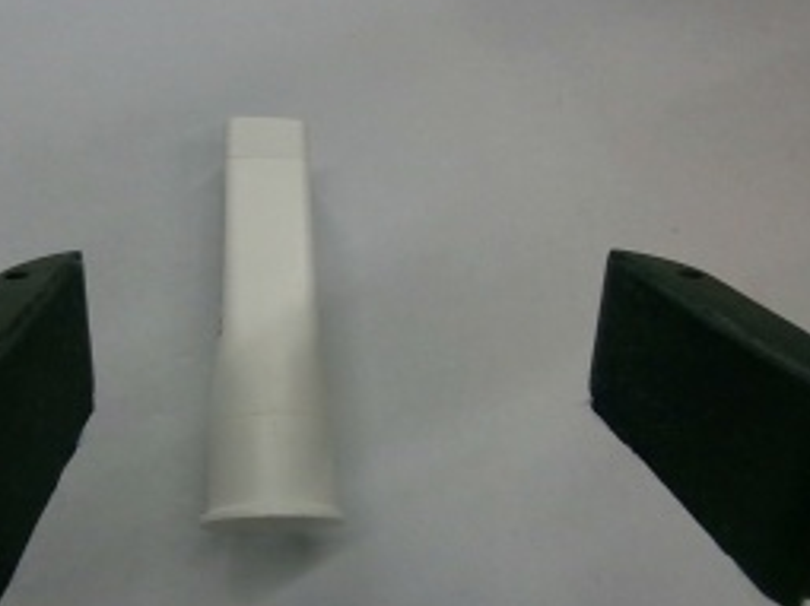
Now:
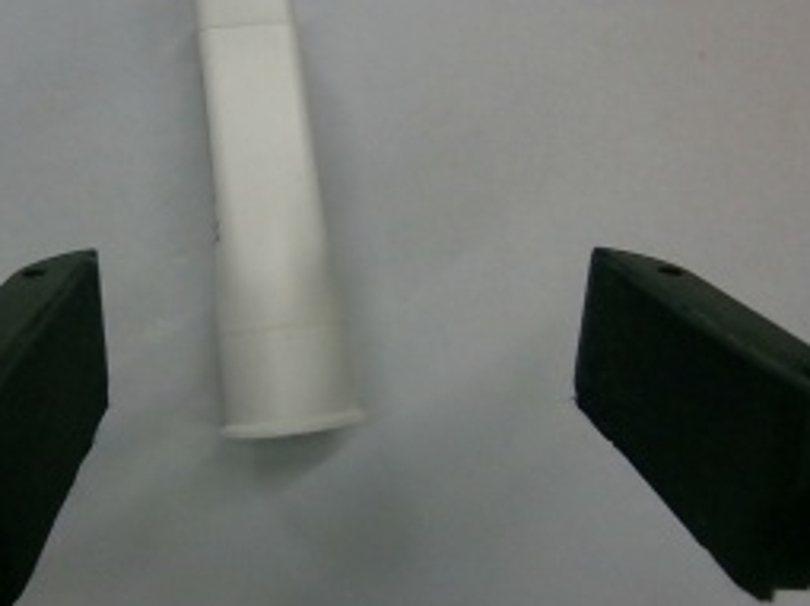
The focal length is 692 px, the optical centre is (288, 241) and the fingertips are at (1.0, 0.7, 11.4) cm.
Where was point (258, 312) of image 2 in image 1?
[249, 398]
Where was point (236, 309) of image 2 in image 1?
[228, 395]
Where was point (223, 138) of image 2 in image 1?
[236, 244]
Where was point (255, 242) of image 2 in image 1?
[254, 333]
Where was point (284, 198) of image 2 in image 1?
[284, 299]
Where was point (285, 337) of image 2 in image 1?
[272, 422]
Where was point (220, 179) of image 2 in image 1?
[229, 278]
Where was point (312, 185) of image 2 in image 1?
[310, 287]
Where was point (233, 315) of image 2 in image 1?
[225, 401]
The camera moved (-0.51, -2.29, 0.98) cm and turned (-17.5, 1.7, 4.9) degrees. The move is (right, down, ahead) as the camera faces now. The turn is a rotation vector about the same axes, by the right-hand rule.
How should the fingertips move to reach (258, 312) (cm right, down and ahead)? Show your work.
Same point in image 1: (249, 398)
Lens distortion: small
With the camera's turn undone = (249, 398) rotated by (17.5, -1.7, -4.9) degrees = (234, 188)
Parallax in y = 188 - 312 = -124 px
Pixels from centre = 188 - 241 = -53 px
Depth = (focal length * move down - pixels from centre * move ahead) / parallax = (692 * (-2.29) - (-53) * 0.98) / (-124) = (-1584.68 - (-51.94)) / (-124) = -1532.74 / (-124) = 12.4 cm
Right of the camera = (x - centre x) * depth / focal length = (258 - 288) * 12.4 / 692 = -0.5 cm
Down from the camera = (y - centre y) * depth / focal length = (312 - 241) * 12.4 / 692 = 1.3 cm
Offset = (right, down, depth) - fingertips = (-0.5, 1.3, 12.4) - (1.0, 0.7, 11.4) = (-1.5, 0.6, 1.0) cm
Between the fingers? maybe
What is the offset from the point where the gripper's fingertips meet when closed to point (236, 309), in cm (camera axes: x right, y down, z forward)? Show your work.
Same point in image 1: (228, 395)
Lens distortion: small
With the camera's turn undone = (228, 395) rotated by (17.5, -1.7, -4.9) degrees = (213, 187)
Parallax in y = 187 - 309 = -122 px
Pixels from centre = 187 - 241 = -54 px
Depth = (focal length * move down - pixels from centre * move ahead) / parallax = (692 * (-2.29) - (-54) * 0.98) / (-122) = (-1584.68 - (-52.92)) / (-122) = -1531.76 / (-122) = 12.6 cm
Right of the camera = (x - centre x) * depth / focal length = (236 - 288) * 12.6 / 692 = -0.9 cm
Down from the camera = (y - centre y) * depth / focal length = (309 - 241) * 12.6 / 692 = 1.2 cm
Offset = (right, down, depth) - fingertips = (-0.9, 1.2, 12.6) - (1.0, 0.7, 11.4) = (-1.9, 0.5, 1.2) cm
Between the fingers? maybe
